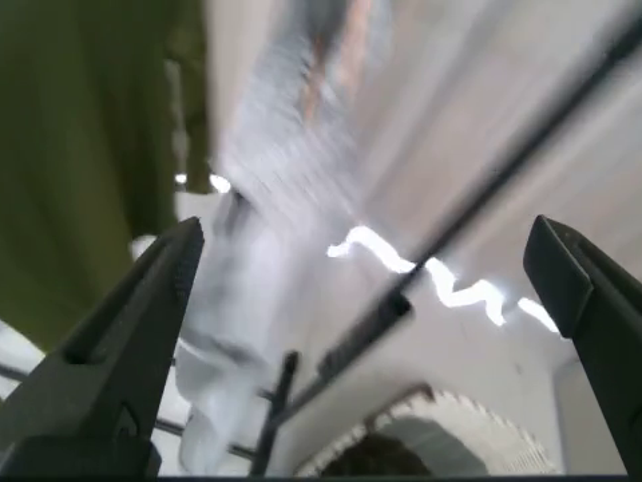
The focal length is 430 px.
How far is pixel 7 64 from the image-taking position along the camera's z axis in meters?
0.35

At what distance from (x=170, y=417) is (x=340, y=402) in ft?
1.43

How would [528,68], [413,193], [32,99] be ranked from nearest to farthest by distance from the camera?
[32,99], [528,68], [413,193]

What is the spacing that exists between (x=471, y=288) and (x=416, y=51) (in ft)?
2.91

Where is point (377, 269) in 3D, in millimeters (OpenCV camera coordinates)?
(194, 96, 1467)

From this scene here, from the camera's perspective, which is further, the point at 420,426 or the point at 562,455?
the point at 562,455

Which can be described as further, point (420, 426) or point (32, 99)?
point (420, 426)

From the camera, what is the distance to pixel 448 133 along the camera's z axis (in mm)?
1065

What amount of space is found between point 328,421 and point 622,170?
96.7 centimetres

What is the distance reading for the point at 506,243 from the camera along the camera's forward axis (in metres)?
1.30

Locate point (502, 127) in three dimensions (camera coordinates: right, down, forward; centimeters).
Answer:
(43.4, -27.1, 101.5)

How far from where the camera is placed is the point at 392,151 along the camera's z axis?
113.8cm

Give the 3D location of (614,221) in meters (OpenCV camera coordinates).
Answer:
(0.789, -0.052, 1.126)

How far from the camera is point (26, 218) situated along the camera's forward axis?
0.44 metres

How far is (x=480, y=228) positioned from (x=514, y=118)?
381 millimetres

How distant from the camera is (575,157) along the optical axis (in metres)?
1.02

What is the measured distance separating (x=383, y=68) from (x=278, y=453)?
0.95 m

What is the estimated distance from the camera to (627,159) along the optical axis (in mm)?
987

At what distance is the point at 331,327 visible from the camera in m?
1.29

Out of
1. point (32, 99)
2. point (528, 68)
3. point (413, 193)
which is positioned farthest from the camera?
point (413, 193)

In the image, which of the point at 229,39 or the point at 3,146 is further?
the point at 229,39

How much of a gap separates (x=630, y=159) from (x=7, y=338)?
4.996 ft

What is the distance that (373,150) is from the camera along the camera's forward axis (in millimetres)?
1150
